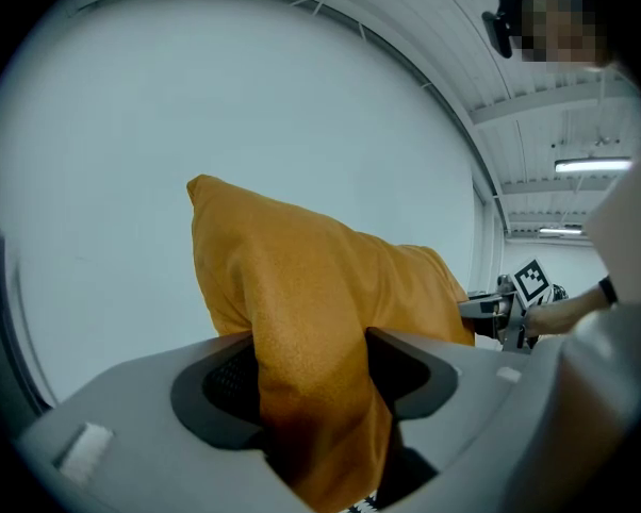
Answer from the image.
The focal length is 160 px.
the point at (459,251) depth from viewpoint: 105.5 centimeters
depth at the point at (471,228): 119.6 centimeters
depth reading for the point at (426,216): 78.3 centimeters
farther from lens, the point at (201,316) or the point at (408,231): the point at (408,231)
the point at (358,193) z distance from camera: 57.2 centimeters
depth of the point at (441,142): 90.4 centimeters
